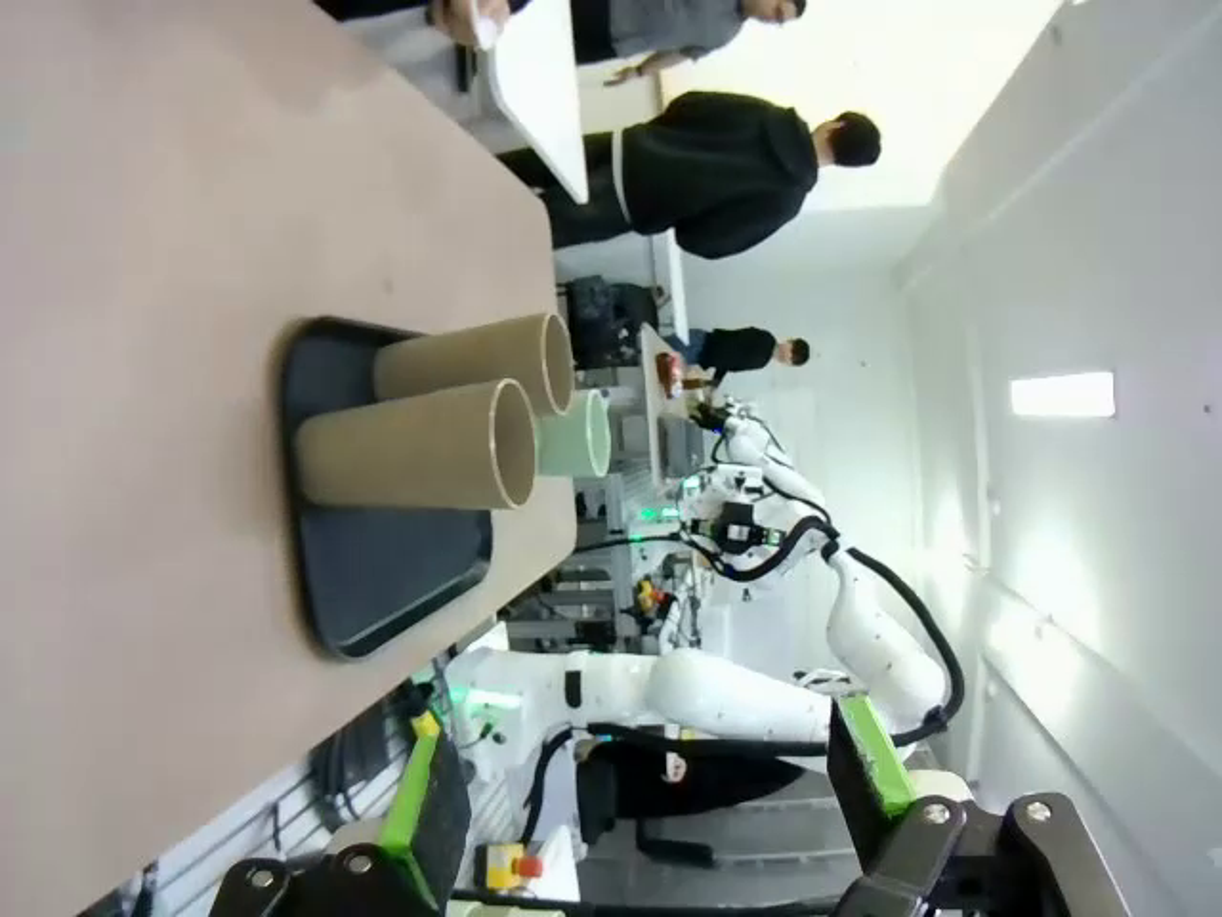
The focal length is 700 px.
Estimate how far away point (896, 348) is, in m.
5.25
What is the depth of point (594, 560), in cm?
264.0
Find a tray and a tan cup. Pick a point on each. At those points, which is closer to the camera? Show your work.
Tray: pixel (375, 568), depth ~ 55.4 cm
Tan cup: pixel (455, 447), depth ~ 42.0 cm
Comparison: 42.0 < 55.4
Closer: tan cup
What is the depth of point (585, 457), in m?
0.66
